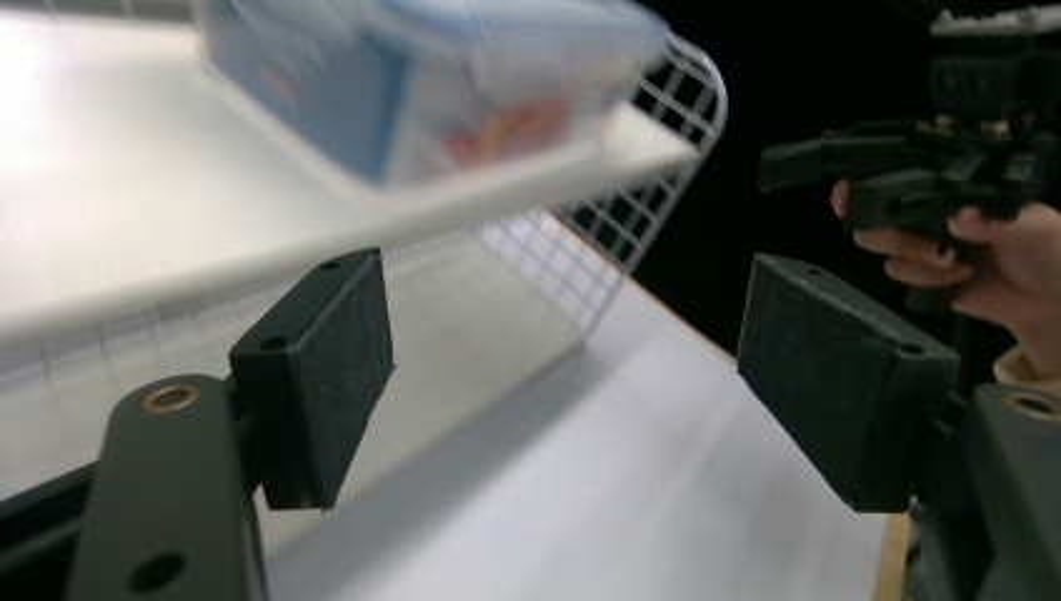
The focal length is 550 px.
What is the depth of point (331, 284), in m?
0.09
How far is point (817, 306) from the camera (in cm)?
8.6
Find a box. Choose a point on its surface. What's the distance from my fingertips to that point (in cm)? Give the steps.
Where the fingertips would meet: pixel (554, 277), depth ≈ 10.8 cm
Box: pixel (429, 88), depth ≈ 18.7 cm
Ahead = object depth - fingertip depth = 18.7 - 10.8 = 7.9 cm
Right of the fingertips ≈ -4.0 cm
Down from the fingertips ≈ -6.8 cm
Distance = √(ahead² + right² + down²) = √(7.9² + (-4.0)² + (-6.8)²) = 11.2 cm
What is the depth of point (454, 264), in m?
0.51
